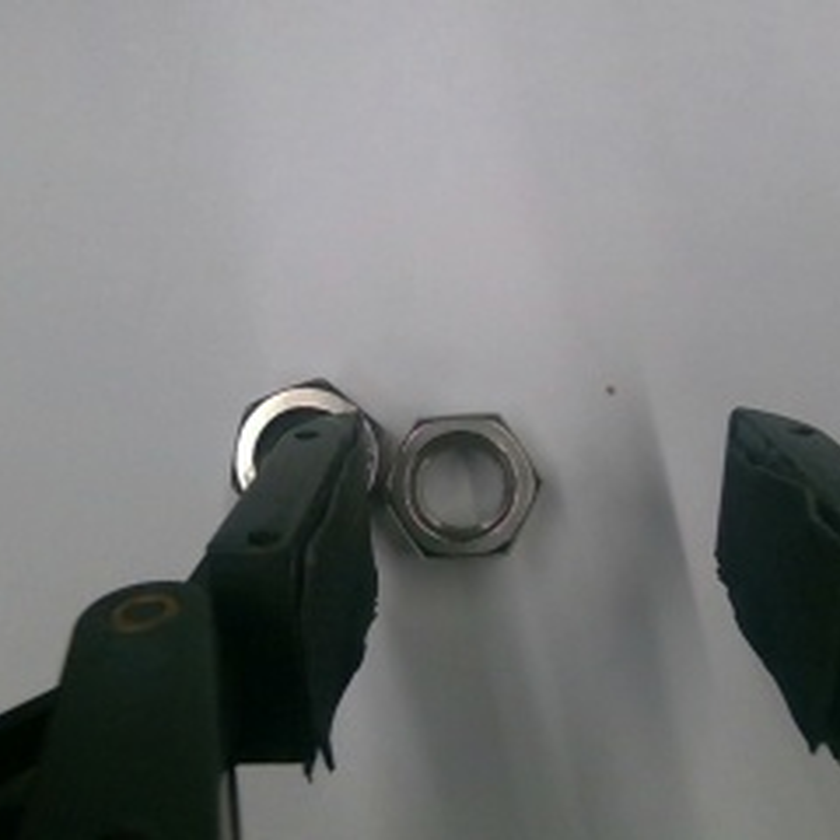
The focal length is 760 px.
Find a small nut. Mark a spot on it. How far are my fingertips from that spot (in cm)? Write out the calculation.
Where the fingertips would meet: pixel (541, 464), depth ≈ 11.2 cm
Small nut: pixel (481, 432), depth ≈ 11.1 cm
Ahead = object depth − fingertip depth = 11.1 − 11.2 = -0.1 cm
Right of the fingertips ≈ -0.9 cm
Down from the fingertips ≈ -0.5 cm
Total distance = √(ahead² + right² + down²) = √((-0.1)² + (-0.9)² + (-0.5)²) = 1.0 cm
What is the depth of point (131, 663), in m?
0.058
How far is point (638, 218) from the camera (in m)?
0.124
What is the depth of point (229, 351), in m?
0.122
